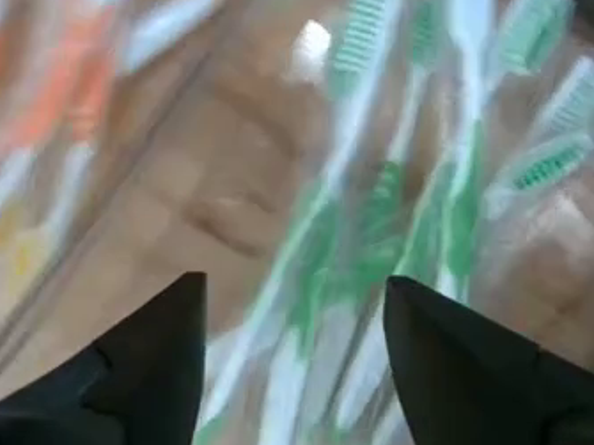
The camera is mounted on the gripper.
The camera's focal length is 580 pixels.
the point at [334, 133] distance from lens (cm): 22.1
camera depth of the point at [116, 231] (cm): 23.1
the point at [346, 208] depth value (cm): 22.6
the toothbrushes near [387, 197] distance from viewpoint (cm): 22.4
